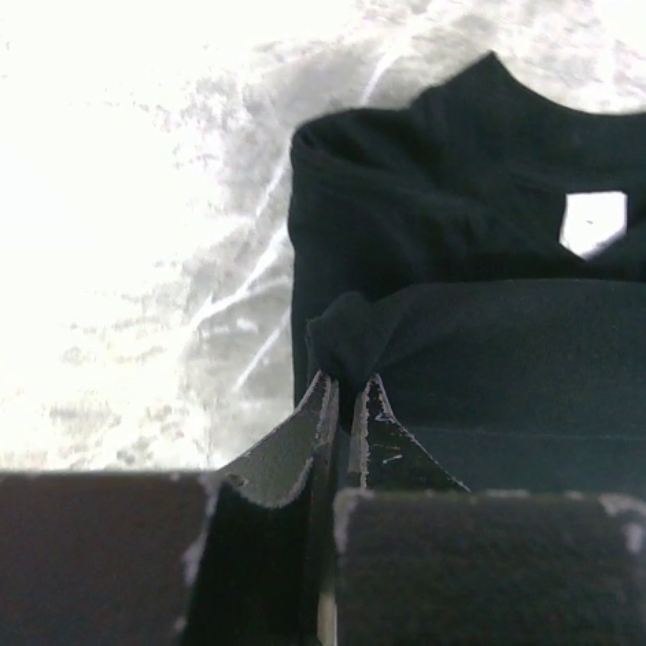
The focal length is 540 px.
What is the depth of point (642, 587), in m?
0.030
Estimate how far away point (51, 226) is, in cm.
17.8
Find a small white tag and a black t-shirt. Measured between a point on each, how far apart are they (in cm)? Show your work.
Small white tag: at (594, 221), depth ≈ 23.2 cm
Black t-shirt: at (446, 189), depth ≈ 20.4 cm
Difference in the image plane ≈ 6.9 cm
Depth difference = 23.2 − 20.4 = 2.8 cm
Total distance = √(difference in the image plane² + depth difference²) = √(6.9² + 2.8²) = 7.4 cm
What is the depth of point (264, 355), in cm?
22.1
